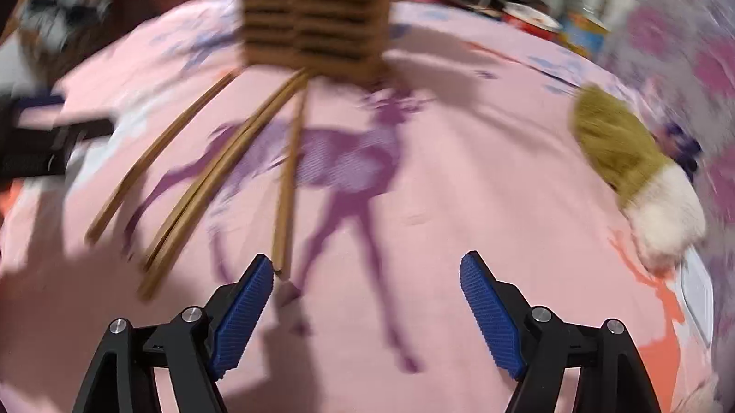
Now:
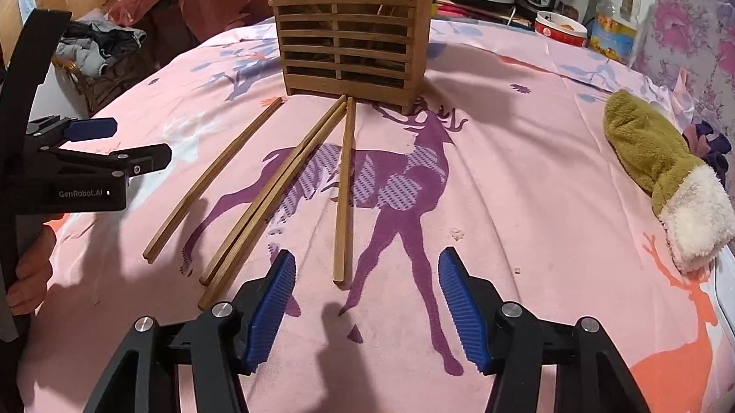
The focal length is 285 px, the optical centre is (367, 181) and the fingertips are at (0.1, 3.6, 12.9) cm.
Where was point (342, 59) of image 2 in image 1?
[301, 33]
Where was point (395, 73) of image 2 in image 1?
[354, 49]
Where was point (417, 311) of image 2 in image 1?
[371, 303]
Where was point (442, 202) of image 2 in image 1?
[397, 185]
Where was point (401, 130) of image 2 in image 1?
[356, 108]
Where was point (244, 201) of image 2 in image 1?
[188, 178]
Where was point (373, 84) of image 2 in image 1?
[332, 59]
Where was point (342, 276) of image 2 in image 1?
[281, 264]
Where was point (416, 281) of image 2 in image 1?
[368, 270]
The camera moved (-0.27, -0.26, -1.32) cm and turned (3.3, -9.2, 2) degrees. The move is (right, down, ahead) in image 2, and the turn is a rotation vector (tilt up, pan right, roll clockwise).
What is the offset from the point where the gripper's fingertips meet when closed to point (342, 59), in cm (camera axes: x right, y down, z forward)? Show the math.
In image 1: (301, 33)
Lens distortion: too large to triangulate
Depth by eye ≈ 25.0 cm
Right of the camera ≈ -2.4 cm
Down from the camera ≈ -11.5 cm
Offset = (right, down, depth) − fingertips = (-2.4, -11.5, 25.0) − (0.1, 3.6, 12.9) = (-2.5, -15.1, 12.1) cm
Would closing now pinch that exact spot? no
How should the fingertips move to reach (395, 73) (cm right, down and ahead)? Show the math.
In image 1: (354, 49)
Lens distortion: small
With the camera's turn undone = (354, 49) rotated by (-3.3, 9.2, -2) degrees = (395, 68)
Shift in y = 68 − 73 = -5 px, too small to triangulate
Depth by eye ≈ 23.7 cm
Right of the camera ≈ 2.4 cm
Down from the camera ≈ -9.5 cm
Offset = (right, down, depth) − fingertips = (2.4, -9.5, 23.7) − (0.1, 3.6, 12.9) = (2.3, -13.1, 10.8) cm
Would closing now pinch that exact spot? no
